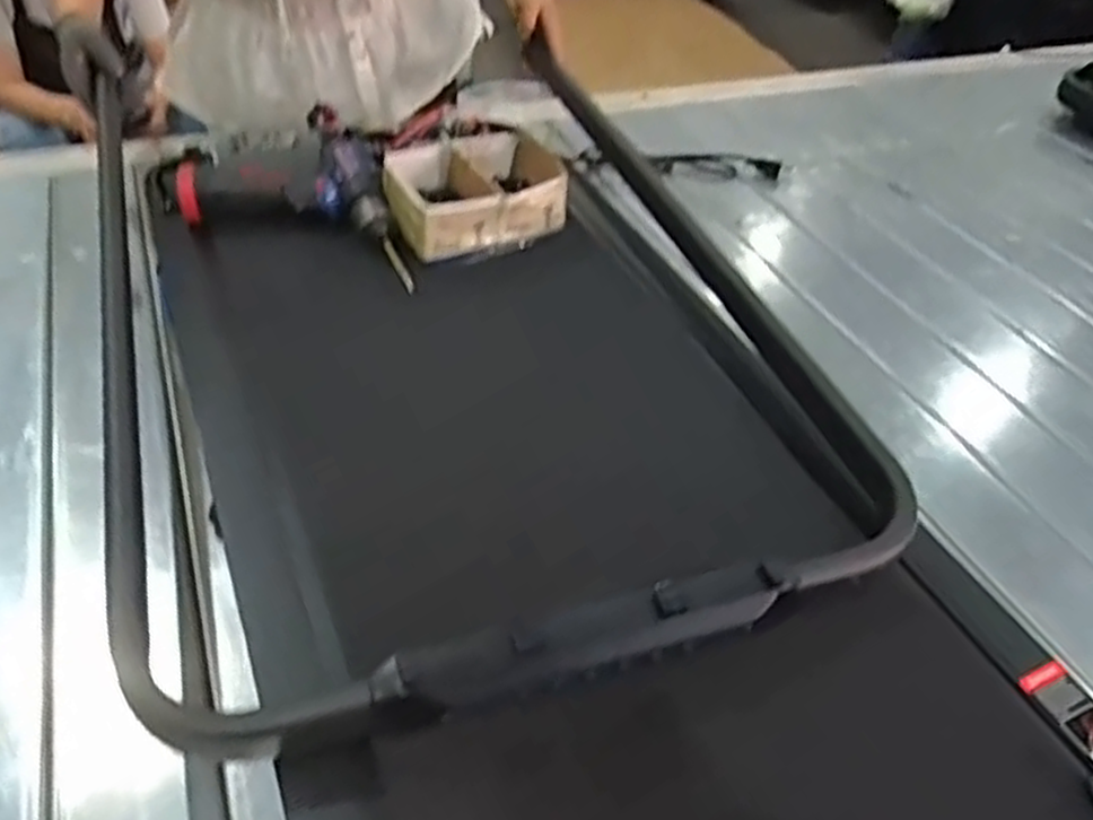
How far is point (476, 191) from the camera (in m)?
0.90
